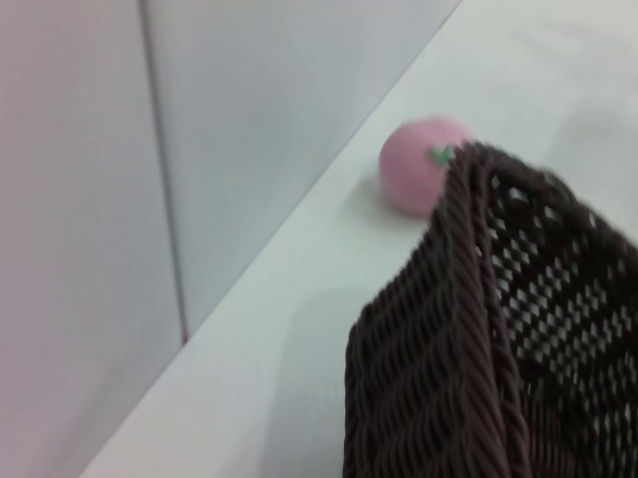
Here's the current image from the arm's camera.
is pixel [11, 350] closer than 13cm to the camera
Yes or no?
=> no
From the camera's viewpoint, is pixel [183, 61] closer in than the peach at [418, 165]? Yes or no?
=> yes
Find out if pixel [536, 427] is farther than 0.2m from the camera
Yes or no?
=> yes
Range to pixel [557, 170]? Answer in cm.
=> 54cm
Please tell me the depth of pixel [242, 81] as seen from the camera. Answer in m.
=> 0.36m
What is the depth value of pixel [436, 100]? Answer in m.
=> 0.59m
